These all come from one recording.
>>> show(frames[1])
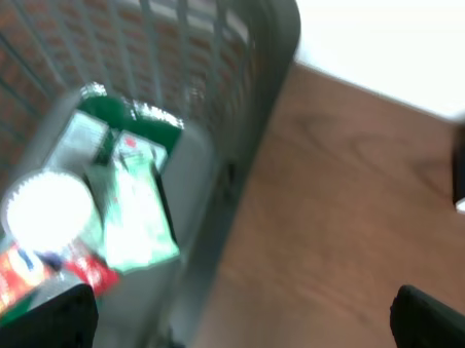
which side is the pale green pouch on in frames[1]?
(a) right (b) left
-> (b)
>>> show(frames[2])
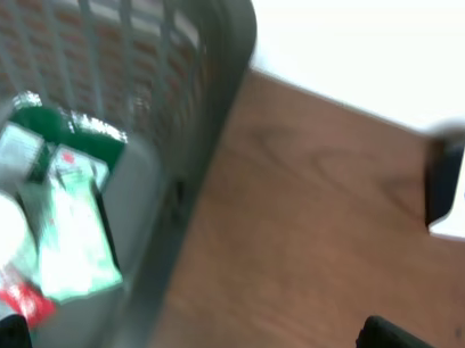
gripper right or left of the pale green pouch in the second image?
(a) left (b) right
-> (b)
